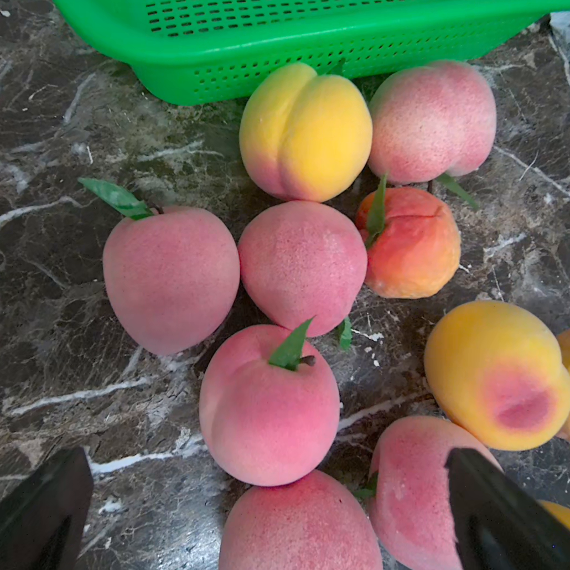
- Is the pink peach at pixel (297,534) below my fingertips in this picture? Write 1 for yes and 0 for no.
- 1
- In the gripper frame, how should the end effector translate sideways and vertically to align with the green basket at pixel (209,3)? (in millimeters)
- Left by 44 millimeters, up by 120 millimeters
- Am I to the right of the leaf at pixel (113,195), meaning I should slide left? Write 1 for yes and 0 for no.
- 1
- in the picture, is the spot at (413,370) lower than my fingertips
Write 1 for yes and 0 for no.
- 0
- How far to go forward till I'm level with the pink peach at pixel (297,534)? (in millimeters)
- 39 millimeters
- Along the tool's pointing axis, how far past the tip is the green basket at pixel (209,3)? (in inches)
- 11.1 inches
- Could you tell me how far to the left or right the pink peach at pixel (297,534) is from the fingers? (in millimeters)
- Right by 15 millimeters
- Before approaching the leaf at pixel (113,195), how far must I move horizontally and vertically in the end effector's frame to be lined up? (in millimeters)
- Left by 80 millimeters, up by 26 millimeters
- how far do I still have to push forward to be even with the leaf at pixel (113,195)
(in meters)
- 0.126 meters
